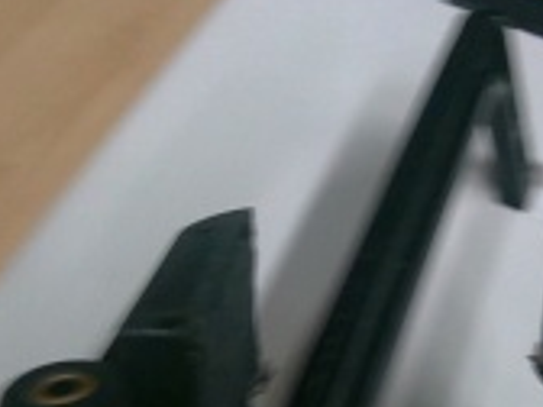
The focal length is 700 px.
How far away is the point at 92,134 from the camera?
0.34 metres

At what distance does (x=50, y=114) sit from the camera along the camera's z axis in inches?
13.65

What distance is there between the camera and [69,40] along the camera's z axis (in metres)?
0.38

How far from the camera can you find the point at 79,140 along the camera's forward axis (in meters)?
0.34

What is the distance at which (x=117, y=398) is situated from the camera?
67 millimetres

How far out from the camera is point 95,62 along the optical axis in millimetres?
369

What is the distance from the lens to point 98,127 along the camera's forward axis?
0.34m
